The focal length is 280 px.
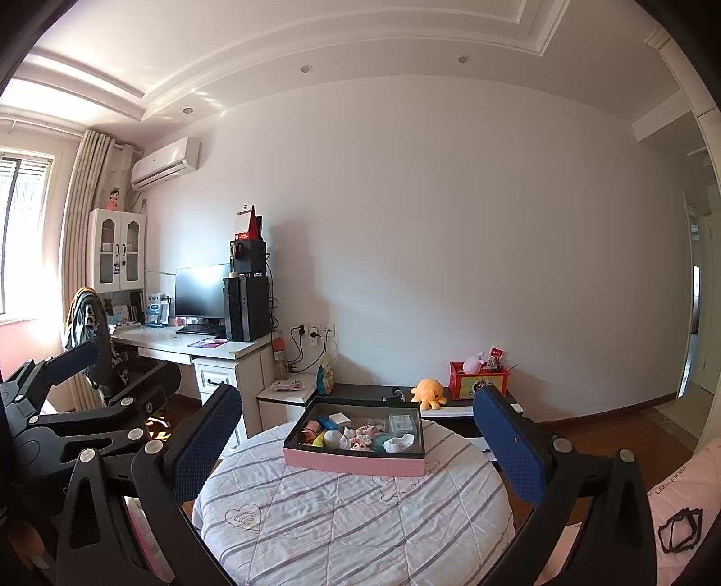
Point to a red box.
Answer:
(478, 382)

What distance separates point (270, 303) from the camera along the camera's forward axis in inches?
70.88

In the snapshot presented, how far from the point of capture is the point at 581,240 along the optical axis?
140.7 cm

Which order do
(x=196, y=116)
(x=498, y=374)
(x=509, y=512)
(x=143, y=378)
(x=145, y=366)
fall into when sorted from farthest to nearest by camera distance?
(x=196, y=116)
(x=145, y=366)
(x=498, y=374)
(x=509, y=512)
(x=143, y=378)

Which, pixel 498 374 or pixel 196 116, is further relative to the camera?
pixel 196 116

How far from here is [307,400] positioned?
4.747 feet

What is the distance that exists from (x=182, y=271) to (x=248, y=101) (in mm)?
1480

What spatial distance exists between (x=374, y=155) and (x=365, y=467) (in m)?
1.724

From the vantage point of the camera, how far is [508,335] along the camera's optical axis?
1.563m

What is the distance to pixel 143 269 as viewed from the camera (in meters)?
2.024

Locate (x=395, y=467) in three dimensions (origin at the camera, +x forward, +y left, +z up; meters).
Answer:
(0.465, -0.077, -0.303)

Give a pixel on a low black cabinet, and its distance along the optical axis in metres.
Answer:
(357,391), 1.624 metres

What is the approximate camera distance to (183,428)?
79mm

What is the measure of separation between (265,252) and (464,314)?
1291 millimetres

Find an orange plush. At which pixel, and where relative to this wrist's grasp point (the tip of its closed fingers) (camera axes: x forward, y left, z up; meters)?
(427, 391), offset (1.255, -0.380, -0.398)

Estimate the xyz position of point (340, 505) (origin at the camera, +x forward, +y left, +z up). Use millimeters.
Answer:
(388, 26, -335)

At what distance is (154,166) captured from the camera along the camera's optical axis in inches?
67.85

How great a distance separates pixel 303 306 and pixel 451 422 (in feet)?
3.694

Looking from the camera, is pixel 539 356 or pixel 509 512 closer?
pixel 509 512

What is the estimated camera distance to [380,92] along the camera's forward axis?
1539 millimetres
